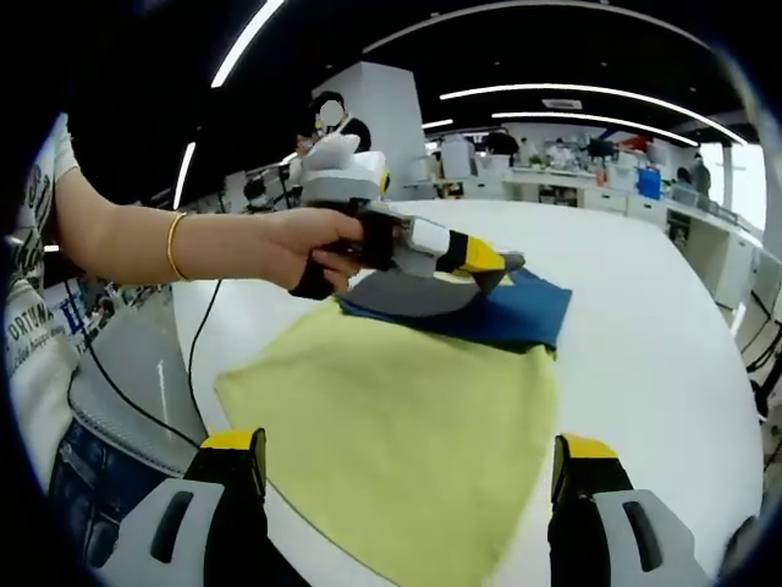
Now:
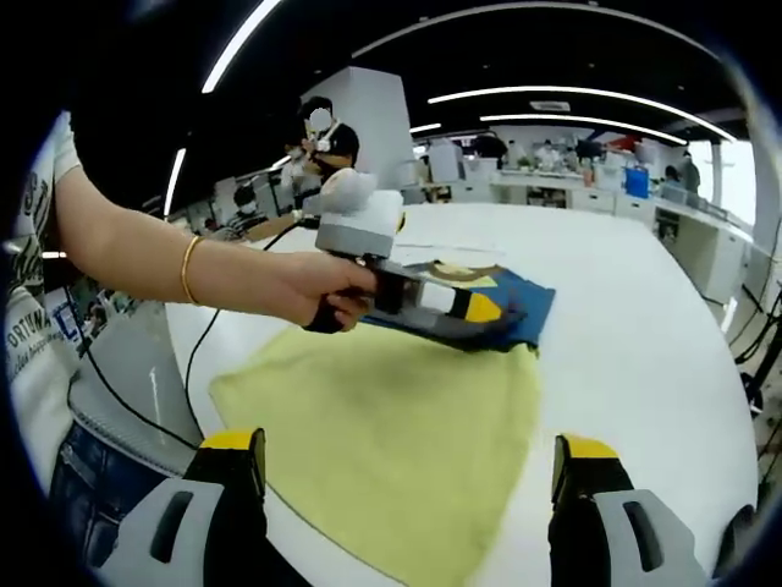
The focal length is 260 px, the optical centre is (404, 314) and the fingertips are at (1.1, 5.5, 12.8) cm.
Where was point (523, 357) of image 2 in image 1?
[541, 359]
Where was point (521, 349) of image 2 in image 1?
[538, 351]
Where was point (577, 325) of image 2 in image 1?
[593, 327]
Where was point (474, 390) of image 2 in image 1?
[488, 390]
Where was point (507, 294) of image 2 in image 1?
[523, 293]
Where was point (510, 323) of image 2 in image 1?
[526, 323]
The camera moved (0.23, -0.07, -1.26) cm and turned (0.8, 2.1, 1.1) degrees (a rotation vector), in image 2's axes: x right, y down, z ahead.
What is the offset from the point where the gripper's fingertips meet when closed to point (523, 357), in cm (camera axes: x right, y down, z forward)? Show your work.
In image 1: (541, 359)
Lens distortion: too large to triangulate
Depth by eye ≈ 23.2 cm
Right of the camera ≈ 11.6 cm
Down from the camera ≈ 4.2 cm
From the fingertips = (right, down, depth) - fingertips = (11.6, 4.2, 23.2) - (1.1, 5.5, 12.8) = (10.5, -1.3, 10.4) cm
If I closed now, would that point be between the fingertips? no
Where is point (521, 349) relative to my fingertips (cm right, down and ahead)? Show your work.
In image 1: (538, 351)
Lens distortion: small
With the camera's turn undone = (538, 351) rotated by (-0.8, -2.1, -1.1) degrees = (527, 352)
Parallax in x = 527 - 521 = 6 px, too small to triangulate
Depth by eye ≈ 24.2 cm
Right of the camera ≈ 11.7 cm
Down from the camera ≈ 3.5 cm
From the fingertips = (right, down, depth) - fingertips = (11.7, 3.5, 24.2) - (1.1, 5.5, 12.8) = (10.6, -2.0, 11.4) cm
If I closed now, would that point be between the fingertips? no
